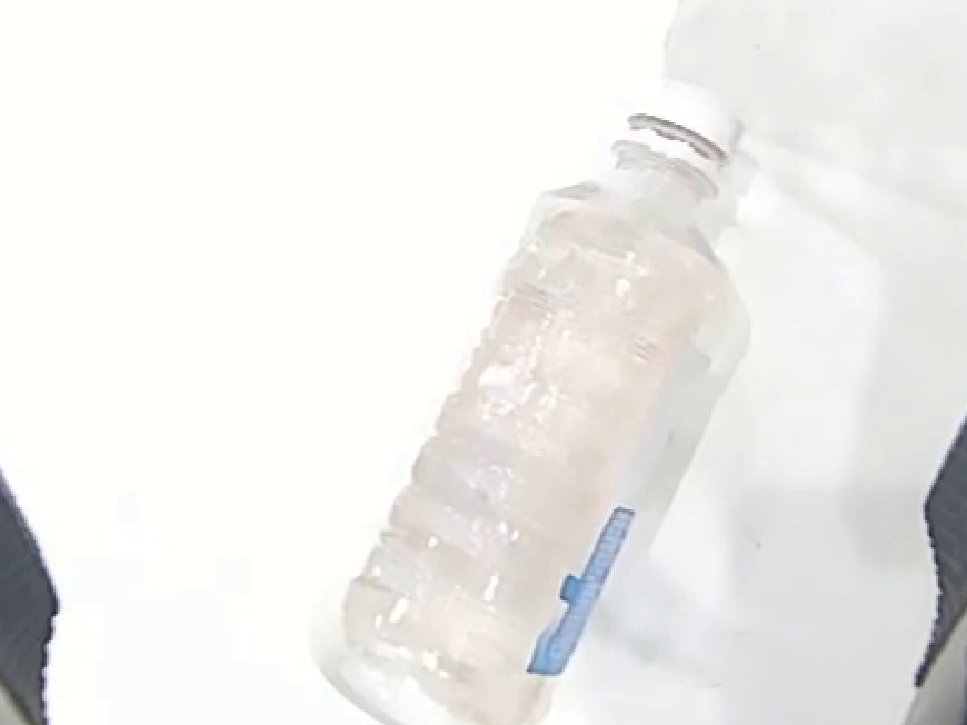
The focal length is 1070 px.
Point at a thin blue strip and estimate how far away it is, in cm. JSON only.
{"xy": [579, 597], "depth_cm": 26.4}
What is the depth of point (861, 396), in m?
0.306
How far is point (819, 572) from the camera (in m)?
0.302
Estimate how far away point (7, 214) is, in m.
0.364
